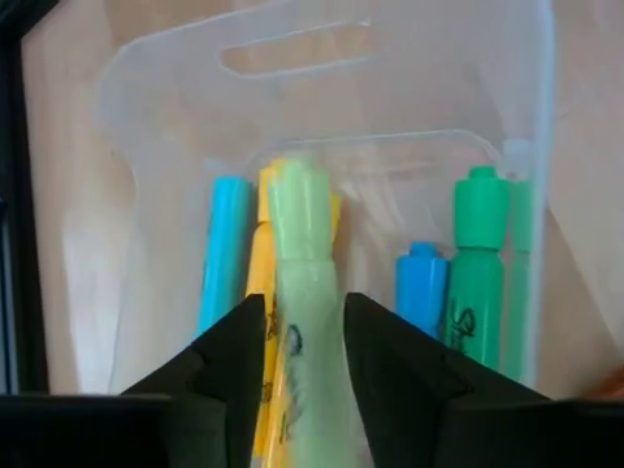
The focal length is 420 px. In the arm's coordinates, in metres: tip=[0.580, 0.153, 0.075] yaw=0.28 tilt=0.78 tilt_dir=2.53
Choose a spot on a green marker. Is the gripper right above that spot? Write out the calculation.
Green marker: pixel (481, 190)
Spot straight below the gripper: (392, 320)
Gap right in the image ≈ 0.039 m
Gap up in the image ≈ 0.040 m
Image right, in the arm's axes = (cos(yaw), sin(yaw)) = (cos(0.28), sin(0.28)) = (0.961, 0.276)
Image up, in the arm's axes = (-sin(yaw), cos(yaw)) = (-0.276, 0.961)
Move = gap right · image right + gap up · image up = 0.039 · (0.961, 0.276) + 0.040 · (-0.276, 0.961) = (0.026, 0.049) m
Target = tip + move = (0.580, 0.153) + (0.026, 0.049) = (0.606, 0.202) m
Length of the move = √(0.026² + 0.049²) = 0.055 m
Lined up (within 0.02 m)? 0.055 ≥ 0.02, so no
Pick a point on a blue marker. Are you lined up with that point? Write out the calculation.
Blue marker: pixel (420, 265)
Spot straight below the gripper: (392, 320)
Gap right in the image ≈ 0.018 m
Gap up in the image ≈ 0.017 m
Image right, in the arm's axes = (cos(yaw), sin(yaw)) = (cos(0.28), sin(0.28)) = (0.961, 0.276)
Image up, in the arm's axes = (-sin(yaw), cos(yaw)) = (-0.276, 0.961)
Move = gap right · image right + gap up · image up = 0.018 · (0.961, 0.276) + 0.017 · (-0.276, 0.961) = (0.013, 0.021) m
Target = tip + move = (0.580, 0.153) + (0.013, 0.021) = (0.593, 0.174) m
Length of the move = √(0.013² + 0.021²) = 0.025 m
Lined up (within 0.02 m)? 0.025 ≥ 0.02, so no
